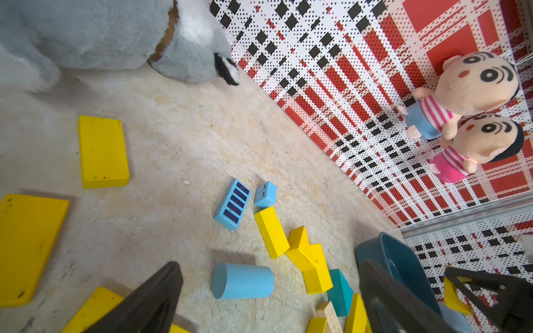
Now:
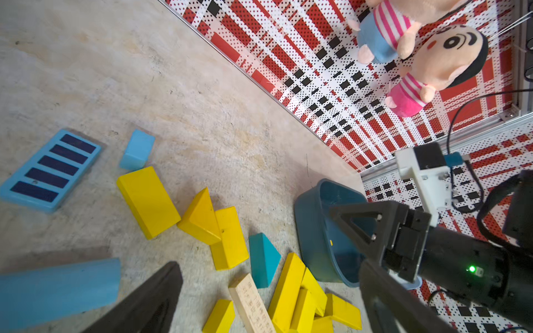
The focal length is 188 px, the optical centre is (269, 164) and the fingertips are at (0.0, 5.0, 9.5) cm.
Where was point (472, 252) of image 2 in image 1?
out of view
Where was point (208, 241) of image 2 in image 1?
[304, 268]
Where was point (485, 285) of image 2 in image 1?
out of view
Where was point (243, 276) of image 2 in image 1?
[325, 302]
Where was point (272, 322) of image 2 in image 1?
out of view
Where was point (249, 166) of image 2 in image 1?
[318, 212]
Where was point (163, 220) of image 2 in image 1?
[282, 246]
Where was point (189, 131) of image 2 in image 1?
[283, 182]
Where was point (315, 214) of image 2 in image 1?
[380, 263]
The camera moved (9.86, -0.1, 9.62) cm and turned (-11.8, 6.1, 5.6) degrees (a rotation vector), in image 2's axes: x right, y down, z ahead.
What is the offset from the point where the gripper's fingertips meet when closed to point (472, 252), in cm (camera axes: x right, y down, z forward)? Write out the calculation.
Match in image 1: out of view, so can't triangulate
Depth by eye ≈ 17.2 cm
Right of the camera ≈ 18.7 cm
Down from the camera ≈ 7.6 cm
Offset = (right, down, depth) − fingertips = (18.7, 7.6, 17.2) − (0.0, 5.0, 9.5) = (18.7, 2.6, 7.7) cm
Between the fingers? no
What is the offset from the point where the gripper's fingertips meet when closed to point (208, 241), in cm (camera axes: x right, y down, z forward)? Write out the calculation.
Match in image 1: (304, 268)
Lens distortion: small
Corrected for the turn = (304, 268) rotated by (11.8, -6.1, -5.6) degrees = (289, 218)
Shift in x = 289 − 208 = 81 px
Pixels from centre = 289 − 269 = 20 px
Depth = (focal length × move right − pixels from centre × move ahead) ÷ shift = (188 × 9.86 − 20 × 9.62) ÷ 81 = (1853.68 − 192.4) ÷ 81 = 1661.28 ÷ 81 = 20.5 cm
Right of the camera ≈ -6.7 cm
Down from the camera ≈ 7.9 cm
Offset = (right, down, depth) − fingertips = (-6.7, 7.9, 20.5) − (0.0, 5.0, 9.5) = (-6.7, 2.9, 11.0) cm
Between the fingers? no
